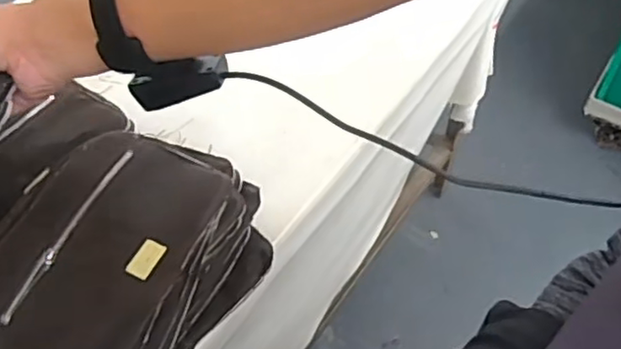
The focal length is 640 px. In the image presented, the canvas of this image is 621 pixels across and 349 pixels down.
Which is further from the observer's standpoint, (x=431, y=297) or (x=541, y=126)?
(x=541, y=126)

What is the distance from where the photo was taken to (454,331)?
3.489 ft

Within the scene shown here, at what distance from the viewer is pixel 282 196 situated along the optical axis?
58.5 centimetres

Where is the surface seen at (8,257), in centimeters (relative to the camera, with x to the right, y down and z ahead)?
(-21.4, 5.9, 45.2)

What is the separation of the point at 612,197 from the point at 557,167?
0.386 feet

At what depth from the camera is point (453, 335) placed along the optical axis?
105.5 centimetres

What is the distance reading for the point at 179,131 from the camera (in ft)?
1.96

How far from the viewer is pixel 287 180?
1.931 ft

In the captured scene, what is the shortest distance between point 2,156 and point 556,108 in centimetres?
111.4

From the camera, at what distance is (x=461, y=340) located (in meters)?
1.05

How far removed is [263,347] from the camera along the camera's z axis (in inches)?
25.21

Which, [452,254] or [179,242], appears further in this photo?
[452,254]

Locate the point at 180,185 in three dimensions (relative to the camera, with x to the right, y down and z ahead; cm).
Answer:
(-10.2, 0.8, 49.9)

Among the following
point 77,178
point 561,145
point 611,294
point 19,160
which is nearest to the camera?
point 611,294

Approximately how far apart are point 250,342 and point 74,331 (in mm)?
215

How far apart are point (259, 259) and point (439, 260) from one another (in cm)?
70.4

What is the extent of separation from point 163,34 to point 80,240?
0.542ft

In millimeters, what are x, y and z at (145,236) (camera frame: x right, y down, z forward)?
(-119, 44, 461)

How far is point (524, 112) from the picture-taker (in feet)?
4.43

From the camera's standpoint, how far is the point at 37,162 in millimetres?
548

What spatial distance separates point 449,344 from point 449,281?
0.421ft

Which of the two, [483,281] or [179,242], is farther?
[483,281]

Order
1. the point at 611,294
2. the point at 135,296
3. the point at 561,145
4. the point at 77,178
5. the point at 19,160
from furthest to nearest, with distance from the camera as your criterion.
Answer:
the point at 561,145 > the point at 19,160 > the point at 77,178 > the point at 135,296 > the point at 611,294
